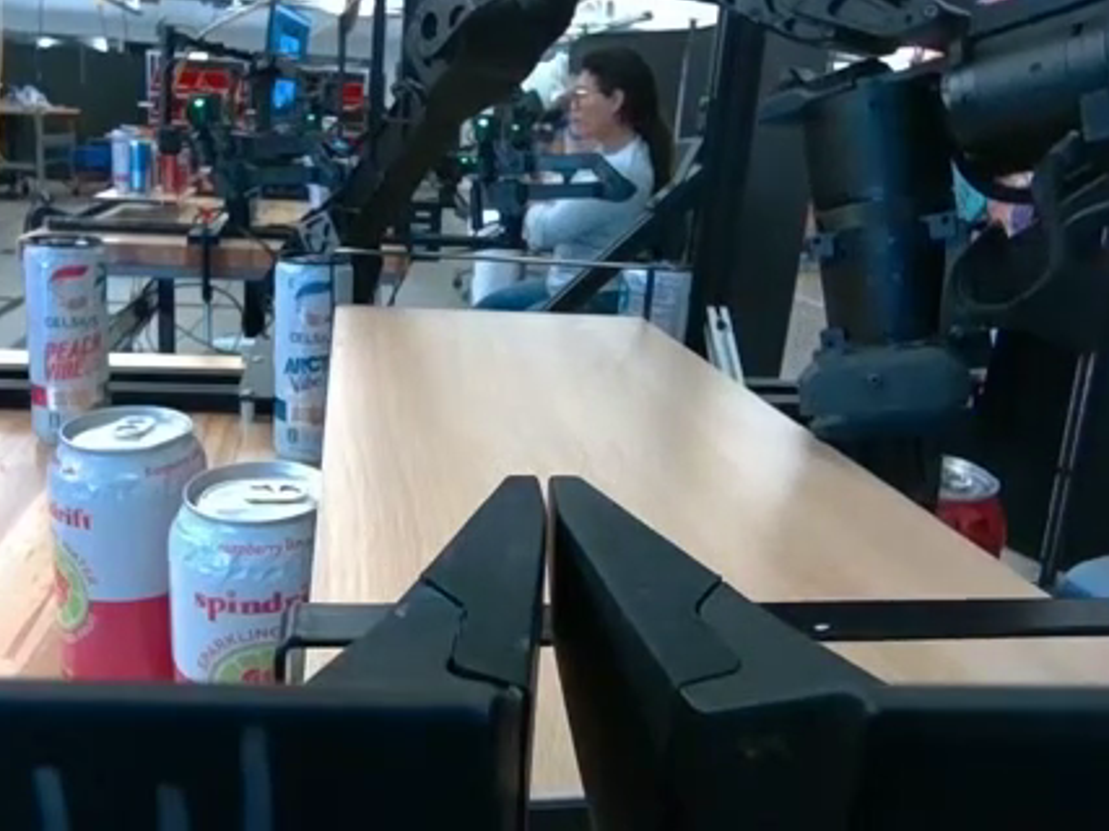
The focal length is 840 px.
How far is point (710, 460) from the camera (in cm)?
30.1
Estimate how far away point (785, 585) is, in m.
0.22
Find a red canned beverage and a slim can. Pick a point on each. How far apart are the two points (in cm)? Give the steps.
Red canned beverage: pixel (972, 510), depth ≈ 36.4 cm
Slim can: pixel (61, 255), depth ≈ 61.2 cm
Difference across the image ≈ 53.9 cm
Depth difference = 61.2 - 36.4 = 24.8 cm
Distance = √(difference across the image² + depth difference²) = √(53.9² + 24.8²) = 59.3 cm
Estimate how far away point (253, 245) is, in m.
1.76
